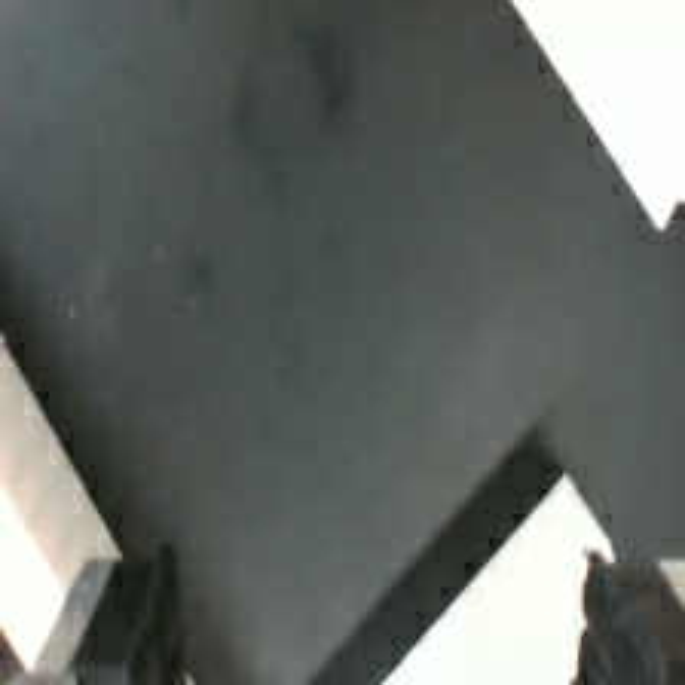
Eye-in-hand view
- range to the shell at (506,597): 196 mm
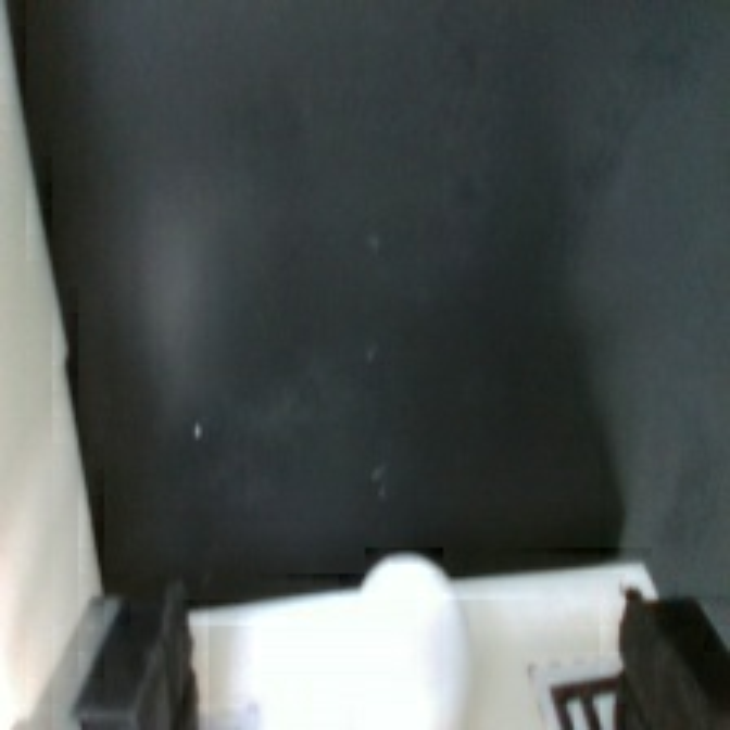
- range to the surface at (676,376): 103 mm
